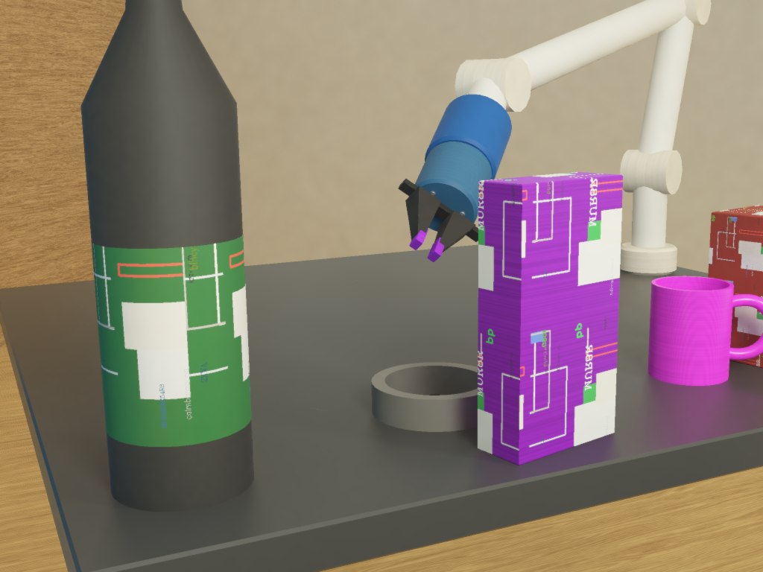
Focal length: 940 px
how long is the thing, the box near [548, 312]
0.184 meters
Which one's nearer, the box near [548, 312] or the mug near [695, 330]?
the box
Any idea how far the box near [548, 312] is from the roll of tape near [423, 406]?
0.123 meters
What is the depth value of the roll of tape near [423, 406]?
0.664 meters
